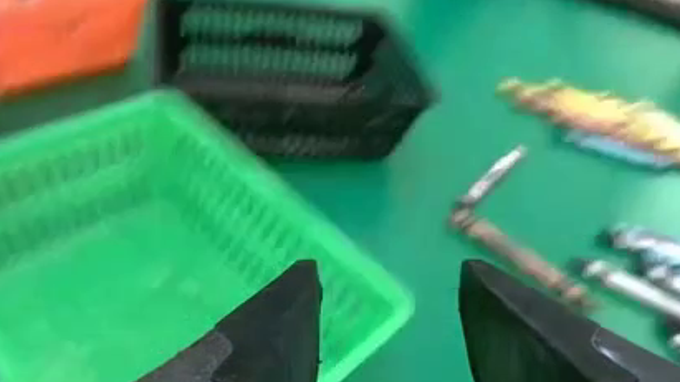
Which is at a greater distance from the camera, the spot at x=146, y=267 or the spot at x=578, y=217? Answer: spot at x=578, y=217
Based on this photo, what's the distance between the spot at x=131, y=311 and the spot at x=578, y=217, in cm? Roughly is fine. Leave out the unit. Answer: 28
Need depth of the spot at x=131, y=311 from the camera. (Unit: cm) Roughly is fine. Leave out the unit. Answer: 23
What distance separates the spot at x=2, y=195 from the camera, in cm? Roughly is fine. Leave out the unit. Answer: 21
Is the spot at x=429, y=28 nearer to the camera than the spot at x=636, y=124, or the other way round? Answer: spot at x=636, y=124
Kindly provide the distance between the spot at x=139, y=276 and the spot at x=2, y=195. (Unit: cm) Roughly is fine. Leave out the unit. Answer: 6
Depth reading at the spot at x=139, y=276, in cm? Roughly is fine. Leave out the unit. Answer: 24
